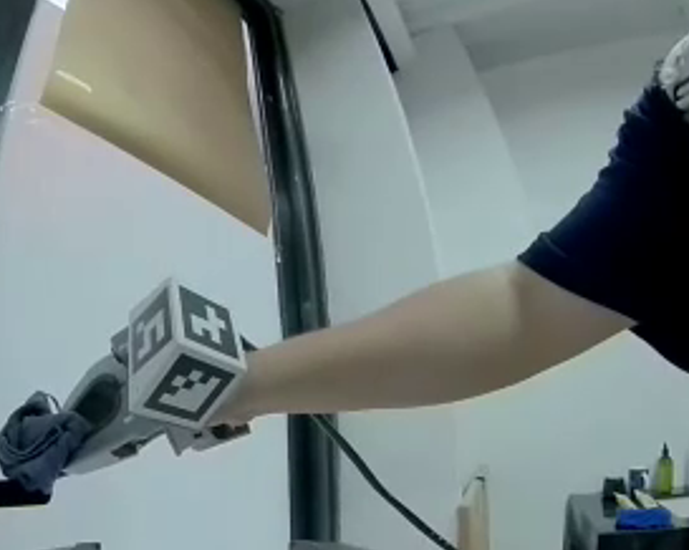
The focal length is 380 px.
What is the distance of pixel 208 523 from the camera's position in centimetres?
48.5

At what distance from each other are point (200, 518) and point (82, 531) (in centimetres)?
21.8

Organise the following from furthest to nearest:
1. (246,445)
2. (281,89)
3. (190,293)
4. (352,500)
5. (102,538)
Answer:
(281,89) > (352,500) > (246,445) > (102,538) > (190,293)

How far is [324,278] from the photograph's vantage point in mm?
995

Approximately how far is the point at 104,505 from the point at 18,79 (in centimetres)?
56.7

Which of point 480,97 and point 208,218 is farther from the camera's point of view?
point 480,97

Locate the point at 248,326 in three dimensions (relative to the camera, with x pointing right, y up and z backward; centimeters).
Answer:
(-18.3, -9.8, -73.2)

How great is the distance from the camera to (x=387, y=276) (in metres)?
0.974

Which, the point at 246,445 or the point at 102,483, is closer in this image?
the point at 102,483

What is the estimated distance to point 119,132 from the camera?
0.517 metres

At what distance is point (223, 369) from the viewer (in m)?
0.233

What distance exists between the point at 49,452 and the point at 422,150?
1733 mm

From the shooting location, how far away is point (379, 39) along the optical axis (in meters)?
1.744

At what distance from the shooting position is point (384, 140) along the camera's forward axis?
111.1cm

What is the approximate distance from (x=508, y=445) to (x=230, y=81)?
4.567ft

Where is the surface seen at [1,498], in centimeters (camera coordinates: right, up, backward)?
(-25.5, -16.7, -17.6)

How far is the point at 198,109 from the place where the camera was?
0.742m

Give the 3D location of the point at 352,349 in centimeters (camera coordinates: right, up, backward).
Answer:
(0.7, -5.7, -30.2)

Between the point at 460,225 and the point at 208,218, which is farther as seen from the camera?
the point at 460,225

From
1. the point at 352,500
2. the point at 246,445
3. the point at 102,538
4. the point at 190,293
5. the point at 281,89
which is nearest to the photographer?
the point at 190,293

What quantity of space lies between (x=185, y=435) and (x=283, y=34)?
57.81 inches

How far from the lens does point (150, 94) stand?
606 millimetres

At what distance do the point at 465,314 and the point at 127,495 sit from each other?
432 mm
